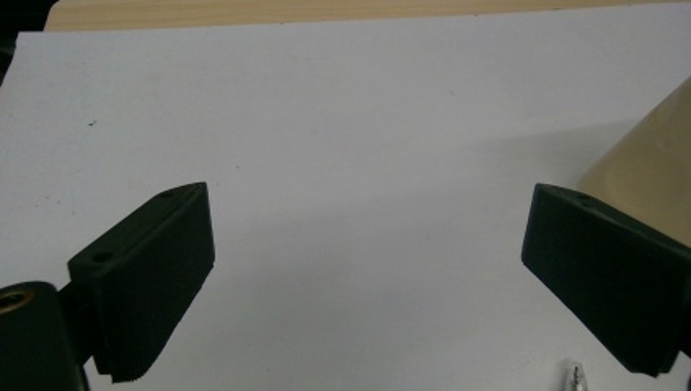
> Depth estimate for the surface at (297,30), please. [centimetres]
roughly 31.8 centimetres
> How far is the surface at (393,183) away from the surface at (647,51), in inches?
roughly 13.2 inches
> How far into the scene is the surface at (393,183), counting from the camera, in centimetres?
roughly 23.4 centimetres
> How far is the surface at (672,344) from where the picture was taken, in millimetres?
roughly 65 millimetres
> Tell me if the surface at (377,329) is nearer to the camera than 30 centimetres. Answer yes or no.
yes
